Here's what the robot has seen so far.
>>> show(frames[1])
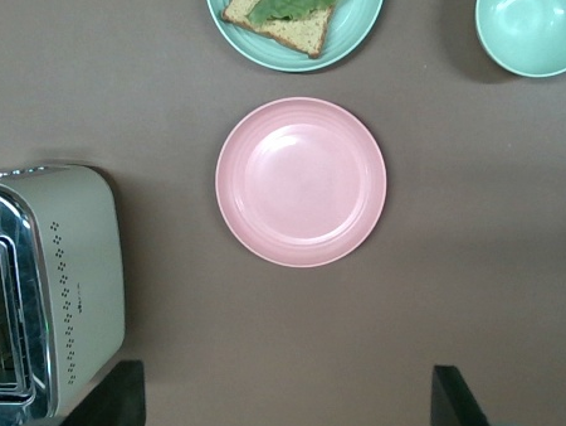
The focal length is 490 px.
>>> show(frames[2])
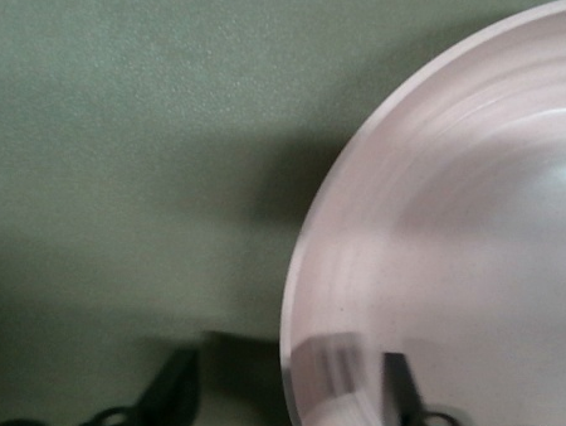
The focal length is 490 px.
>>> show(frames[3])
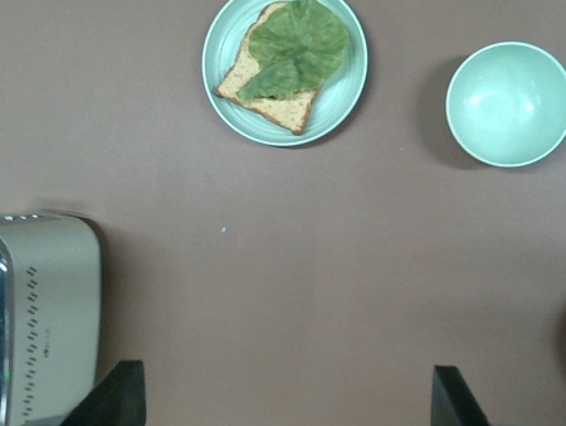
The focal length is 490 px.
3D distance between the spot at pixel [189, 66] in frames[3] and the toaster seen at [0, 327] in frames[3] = 356 millimeters
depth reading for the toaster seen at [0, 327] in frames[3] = 485 millimeters
